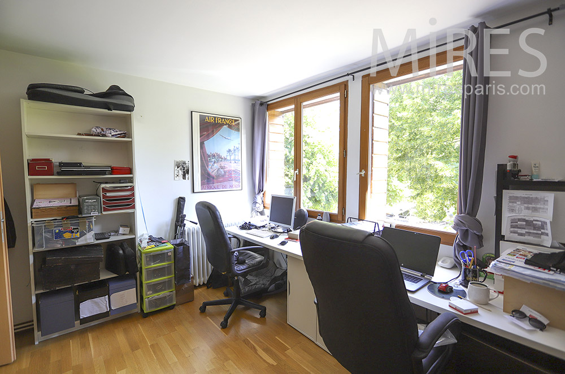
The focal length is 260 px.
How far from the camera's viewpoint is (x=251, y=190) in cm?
394

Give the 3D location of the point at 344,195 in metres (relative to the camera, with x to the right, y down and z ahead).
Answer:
(0.68, 0.09, 2.86)

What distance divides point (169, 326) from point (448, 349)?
2277mm

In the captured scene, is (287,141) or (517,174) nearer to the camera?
(517,174)

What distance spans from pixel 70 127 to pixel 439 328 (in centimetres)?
336

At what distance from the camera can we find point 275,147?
382 centimetres

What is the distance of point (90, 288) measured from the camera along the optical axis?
2.45m

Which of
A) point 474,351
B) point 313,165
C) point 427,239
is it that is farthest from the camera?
point 313,165

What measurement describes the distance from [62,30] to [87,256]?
72.4 inches

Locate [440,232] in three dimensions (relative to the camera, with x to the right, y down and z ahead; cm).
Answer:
(131, 38, 217)

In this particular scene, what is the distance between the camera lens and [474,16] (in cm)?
180

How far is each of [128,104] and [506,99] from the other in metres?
3.14

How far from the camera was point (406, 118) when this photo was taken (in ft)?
7.91

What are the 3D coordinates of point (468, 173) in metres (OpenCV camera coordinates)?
(1.34, -0.10, 1.88)

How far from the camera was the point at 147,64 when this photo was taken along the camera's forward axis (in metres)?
2.59

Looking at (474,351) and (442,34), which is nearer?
(474,351)

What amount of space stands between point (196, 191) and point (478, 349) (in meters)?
3.04

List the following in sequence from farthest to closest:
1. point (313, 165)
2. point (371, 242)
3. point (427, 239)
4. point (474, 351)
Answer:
point (313, 165) → point (427, 239) → point (474, 351) → point (371, 242)

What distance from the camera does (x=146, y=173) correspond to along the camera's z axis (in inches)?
118

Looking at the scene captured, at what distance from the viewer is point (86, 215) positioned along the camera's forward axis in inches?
94.0

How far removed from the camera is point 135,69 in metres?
2.71

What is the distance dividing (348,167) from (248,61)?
1.48 meters

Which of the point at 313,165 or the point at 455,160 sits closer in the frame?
the point at 455,160
